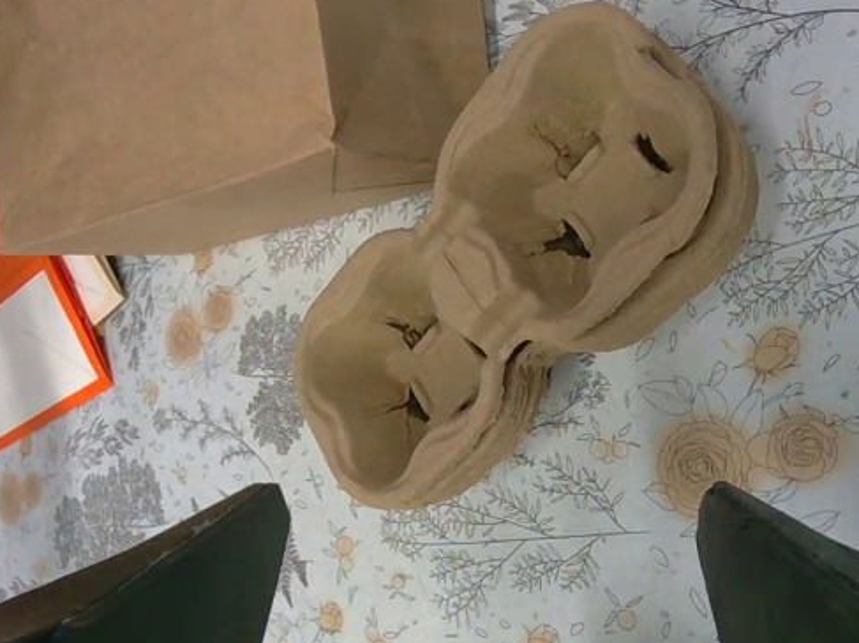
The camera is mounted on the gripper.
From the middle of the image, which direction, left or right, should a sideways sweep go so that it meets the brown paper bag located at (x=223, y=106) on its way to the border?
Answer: left
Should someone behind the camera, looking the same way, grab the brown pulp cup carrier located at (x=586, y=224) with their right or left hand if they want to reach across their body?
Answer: left
